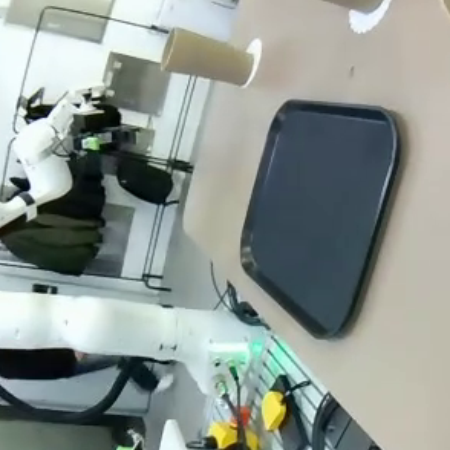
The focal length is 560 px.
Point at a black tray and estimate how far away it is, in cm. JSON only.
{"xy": [329, 166], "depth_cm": 66.8}
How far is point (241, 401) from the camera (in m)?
1.087
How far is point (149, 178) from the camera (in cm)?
390.1
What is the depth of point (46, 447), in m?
4.676
